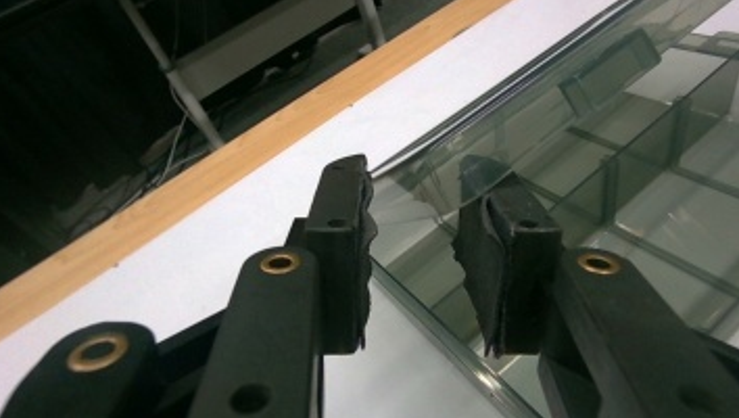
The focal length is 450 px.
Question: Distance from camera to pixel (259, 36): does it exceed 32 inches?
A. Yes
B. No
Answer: A.

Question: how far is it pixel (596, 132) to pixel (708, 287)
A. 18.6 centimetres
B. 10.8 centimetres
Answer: B.

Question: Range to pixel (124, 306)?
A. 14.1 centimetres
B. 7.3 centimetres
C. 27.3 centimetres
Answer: C.

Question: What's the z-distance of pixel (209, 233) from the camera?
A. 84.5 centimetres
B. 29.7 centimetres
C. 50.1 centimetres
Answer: B.

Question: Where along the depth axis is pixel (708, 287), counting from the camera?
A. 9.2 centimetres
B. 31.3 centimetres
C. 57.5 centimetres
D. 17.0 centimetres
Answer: D.

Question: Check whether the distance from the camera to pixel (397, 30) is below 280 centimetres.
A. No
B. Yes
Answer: B.

